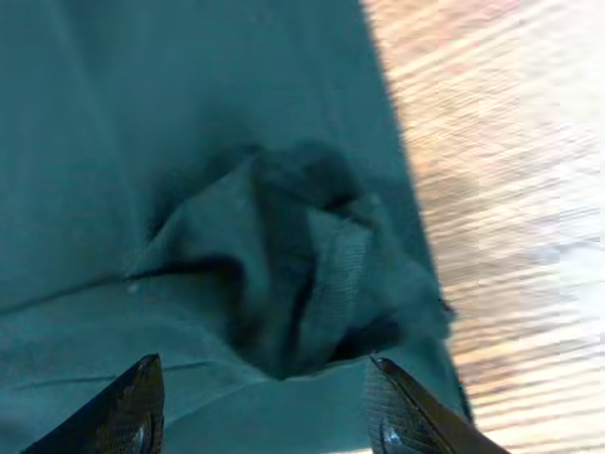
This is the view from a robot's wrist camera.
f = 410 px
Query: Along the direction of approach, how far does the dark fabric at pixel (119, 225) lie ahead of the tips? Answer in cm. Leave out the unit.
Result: 7.4
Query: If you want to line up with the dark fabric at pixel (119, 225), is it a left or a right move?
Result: left
